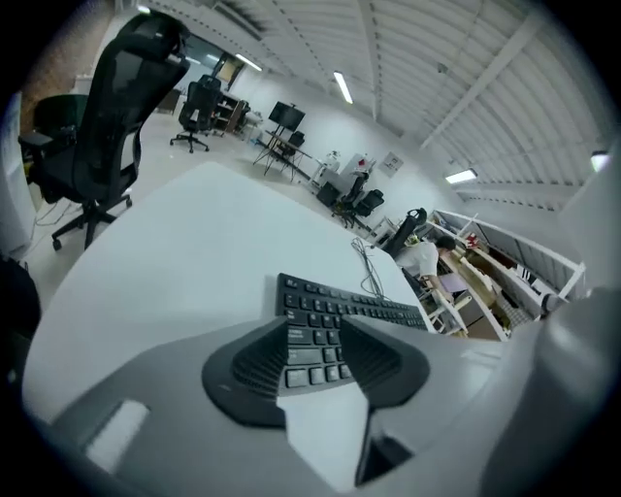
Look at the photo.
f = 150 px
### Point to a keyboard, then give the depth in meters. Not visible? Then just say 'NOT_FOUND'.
<364, 307>, 0.24 meters

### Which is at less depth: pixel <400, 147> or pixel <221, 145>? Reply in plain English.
Between pixel <400, 147> and pixel <221, 145>, the one more in the foreground is pixel <221, 145>.

